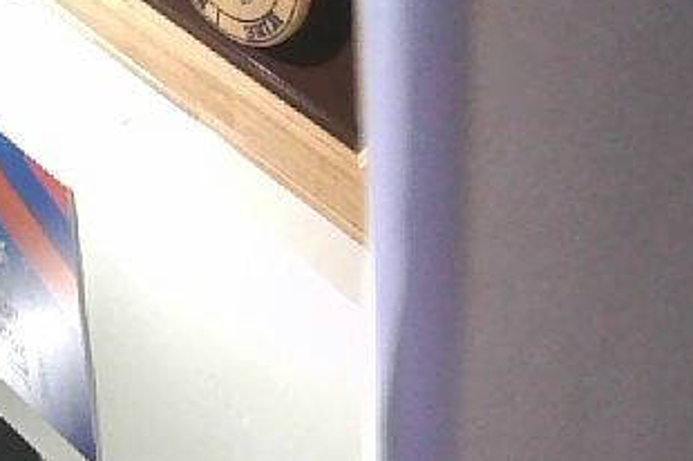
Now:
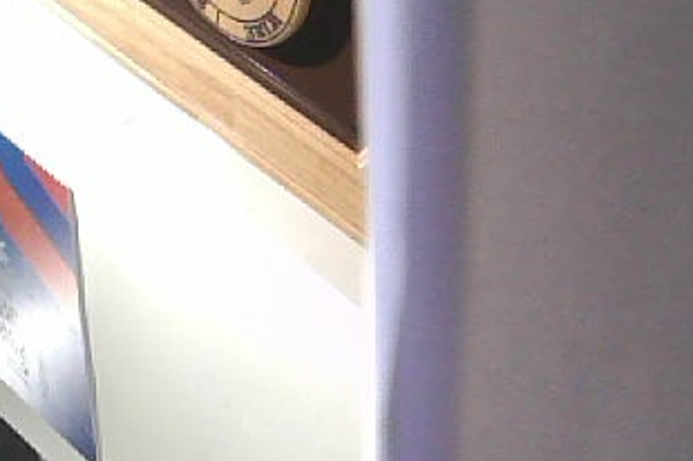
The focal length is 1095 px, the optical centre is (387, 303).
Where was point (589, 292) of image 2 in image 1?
[591, 292]
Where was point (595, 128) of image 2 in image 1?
[598, 128]
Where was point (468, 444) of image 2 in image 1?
[469, 445]
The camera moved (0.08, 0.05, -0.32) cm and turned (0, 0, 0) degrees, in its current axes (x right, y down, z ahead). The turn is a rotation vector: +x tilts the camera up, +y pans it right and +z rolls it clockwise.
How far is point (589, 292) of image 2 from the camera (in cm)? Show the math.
In image 1: (591, 292)
Lens distortion: small
Corrected for the turn = (591, 292) rotated by (0, 0, 0) degrees = (591, 292)
Shift in x = 591 - 589 = 2 px, too small to triangulate
Estimated depth ≈ 61.5 cm
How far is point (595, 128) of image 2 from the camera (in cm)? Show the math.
In image 1: (598, 128)
Lens distortion: small
Corrected for the turn = (598, 128) rotated by (0, 0, 0) degrees = (598, 128)
Shift in x = 598 - 595 = 3 px, too small to triangulate
Estimated depth ≈ 56.9 cm
